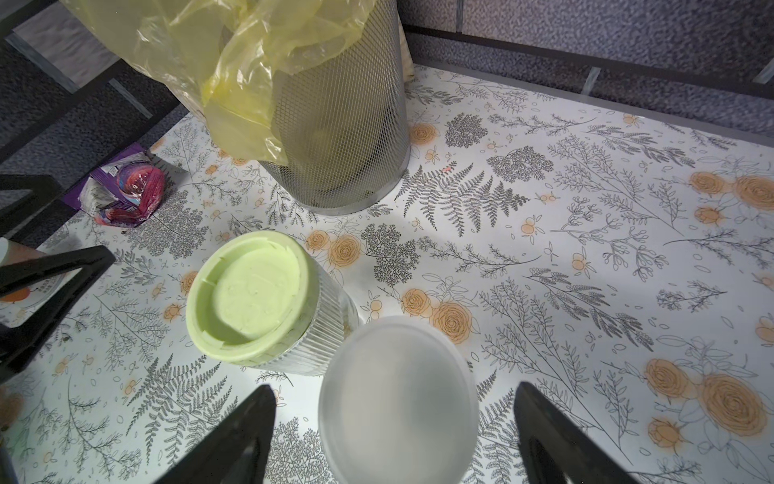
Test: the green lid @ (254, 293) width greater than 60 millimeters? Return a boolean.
True

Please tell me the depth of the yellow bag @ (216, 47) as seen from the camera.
Around 14.9 centimeters.

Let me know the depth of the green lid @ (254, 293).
Around 17.5 centimeters.

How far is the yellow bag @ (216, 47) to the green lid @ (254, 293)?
Around 13.3 centimeters.

